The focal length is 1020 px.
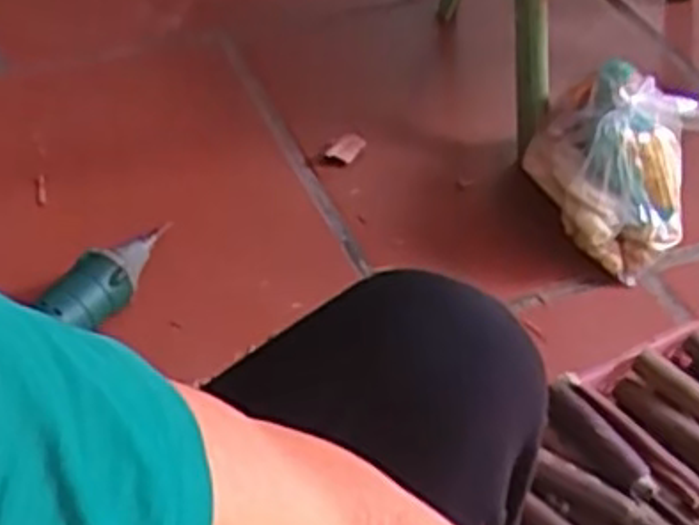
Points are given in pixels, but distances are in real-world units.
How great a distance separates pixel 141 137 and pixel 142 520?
922 mm

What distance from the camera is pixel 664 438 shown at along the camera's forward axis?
0.774 m

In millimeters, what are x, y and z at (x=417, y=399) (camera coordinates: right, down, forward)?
(28, 57, 422)

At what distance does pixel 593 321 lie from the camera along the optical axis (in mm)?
961

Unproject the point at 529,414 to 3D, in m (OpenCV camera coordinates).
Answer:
(0.074, 0.062, 0.418)

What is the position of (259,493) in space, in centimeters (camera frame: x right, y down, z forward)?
(-2.5, 6.5, 28.5)

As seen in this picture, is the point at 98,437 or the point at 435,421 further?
the point at 435,421

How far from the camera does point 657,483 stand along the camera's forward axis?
0.711 metres

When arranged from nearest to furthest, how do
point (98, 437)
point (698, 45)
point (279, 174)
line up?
point (98, 437), point (279, 174), point (698, 45)

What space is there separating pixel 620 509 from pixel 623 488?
0.018 metres

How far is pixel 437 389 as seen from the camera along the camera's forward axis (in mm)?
421

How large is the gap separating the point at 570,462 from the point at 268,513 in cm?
47.0

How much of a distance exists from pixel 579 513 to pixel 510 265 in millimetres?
365

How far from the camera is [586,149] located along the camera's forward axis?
3.168ft

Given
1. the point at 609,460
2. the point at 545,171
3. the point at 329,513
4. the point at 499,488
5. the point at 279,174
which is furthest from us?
the point at 279,174

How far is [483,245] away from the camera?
105.6cm

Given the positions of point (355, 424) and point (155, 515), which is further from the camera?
point (355, 424)

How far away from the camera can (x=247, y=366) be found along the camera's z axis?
1.457 ft

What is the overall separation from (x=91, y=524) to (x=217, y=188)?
97.0 cm

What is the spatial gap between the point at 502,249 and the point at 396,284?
0.629m

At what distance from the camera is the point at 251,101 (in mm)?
1115

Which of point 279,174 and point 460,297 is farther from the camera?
point 279,174

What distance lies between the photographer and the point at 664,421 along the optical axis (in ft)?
2.567
